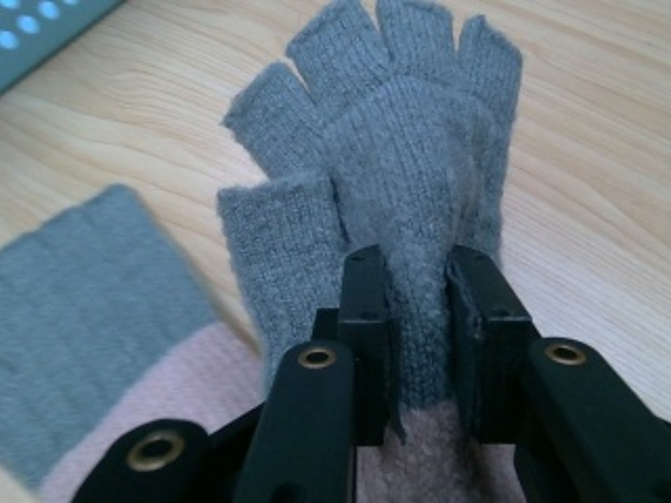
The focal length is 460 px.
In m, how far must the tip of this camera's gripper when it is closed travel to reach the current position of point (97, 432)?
0.14

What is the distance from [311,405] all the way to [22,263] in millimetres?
221

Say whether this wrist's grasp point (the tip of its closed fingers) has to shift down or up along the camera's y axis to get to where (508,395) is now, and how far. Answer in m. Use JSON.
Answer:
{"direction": "down", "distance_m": 0.017}

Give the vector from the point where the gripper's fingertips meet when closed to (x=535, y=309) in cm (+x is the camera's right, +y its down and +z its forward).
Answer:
(6.7, 1.8, 7.7)

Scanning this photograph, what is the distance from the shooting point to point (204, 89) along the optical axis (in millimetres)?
275

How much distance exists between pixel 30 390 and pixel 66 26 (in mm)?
218

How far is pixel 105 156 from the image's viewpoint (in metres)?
0.26

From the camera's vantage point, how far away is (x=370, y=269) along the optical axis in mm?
90

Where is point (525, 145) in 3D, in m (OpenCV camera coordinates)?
(0.099, -0.055, 0.228)

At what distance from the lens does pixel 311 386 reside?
0.206ft

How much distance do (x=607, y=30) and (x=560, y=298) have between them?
18.3 cm

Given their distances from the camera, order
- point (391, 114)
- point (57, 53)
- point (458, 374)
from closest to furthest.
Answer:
point (458, 374) → point (391, 114) → point (57, 53)

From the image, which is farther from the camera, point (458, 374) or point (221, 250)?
point (221, 250)

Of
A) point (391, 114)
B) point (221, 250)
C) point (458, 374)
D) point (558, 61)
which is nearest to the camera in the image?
point (458, 374)

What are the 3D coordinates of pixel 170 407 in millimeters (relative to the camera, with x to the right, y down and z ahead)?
(-61, 59, 177)

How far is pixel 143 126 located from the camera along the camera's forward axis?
0.27 metres

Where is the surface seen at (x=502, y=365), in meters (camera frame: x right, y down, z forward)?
(0.027, 0.019, 0.072)

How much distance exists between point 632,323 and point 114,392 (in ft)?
0.70

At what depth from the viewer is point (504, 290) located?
79mm

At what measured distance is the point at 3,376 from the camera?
204 mm

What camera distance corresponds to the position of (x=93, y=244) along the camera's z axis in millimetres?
227

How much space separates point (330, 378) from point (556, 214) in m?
0.18

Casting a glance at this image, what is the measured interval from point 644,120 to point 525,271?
0.379ft

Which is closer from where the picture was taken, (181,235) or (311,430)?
(311,430)

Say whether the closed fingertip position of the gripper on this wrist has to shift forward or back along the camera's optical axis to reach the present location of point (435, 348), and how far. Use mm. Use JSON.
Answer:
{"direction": "back", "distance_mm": 24}

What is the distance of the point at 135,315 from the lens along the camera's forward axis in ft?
0.67

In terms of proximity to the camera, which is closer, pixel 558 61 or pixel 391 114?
pixel 391 114
